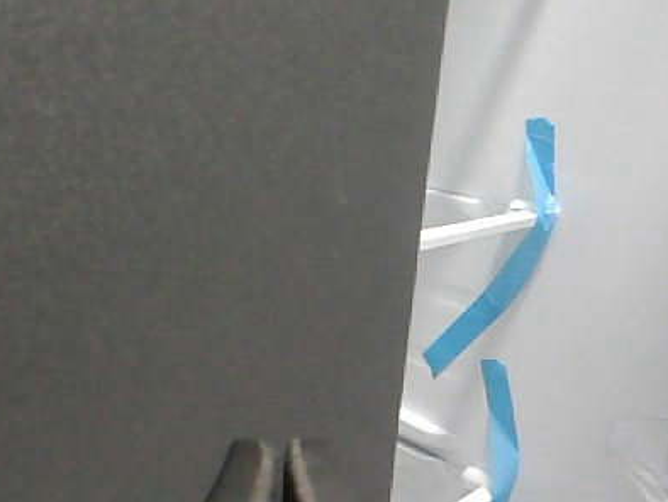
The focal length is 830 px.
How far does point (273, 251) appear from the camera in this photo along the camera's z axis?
0.25 m

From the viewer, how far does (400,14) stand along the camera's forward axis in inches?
10.79

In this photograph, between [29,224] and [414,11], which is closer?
[29,224]

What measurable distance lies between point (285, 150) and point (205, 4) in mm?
52

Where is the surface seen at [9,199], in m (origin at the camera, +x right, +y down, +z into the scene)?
(-0.066, -0.011, 0.168)

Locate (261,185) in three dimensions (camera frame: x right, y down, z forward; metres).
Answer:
(-0.021, -0.019, 0.239)

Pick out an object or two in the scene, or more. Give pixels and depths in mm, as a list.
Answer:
- matte dark grey slab (78, 180): 183 mm

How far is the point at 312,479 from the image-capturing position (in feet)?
0.32

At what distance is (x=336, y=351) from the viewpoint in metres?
0.29

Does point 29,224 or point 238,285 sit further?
point 238,285

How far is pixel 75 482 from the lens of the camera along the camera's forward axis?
20.4cm

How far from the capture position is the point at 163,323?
8.57 inches

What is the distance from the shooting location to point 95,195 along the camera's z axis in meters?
0.19

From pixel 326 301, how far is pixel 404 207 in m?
0.05

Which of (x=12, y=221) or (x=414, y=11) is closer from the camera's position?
(x=12, y=221)

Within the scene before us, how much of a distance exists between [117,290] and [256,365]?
0.07 meters

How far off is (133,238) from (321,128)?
0.08 m

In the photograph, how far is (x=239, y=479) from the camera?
97 millimetres
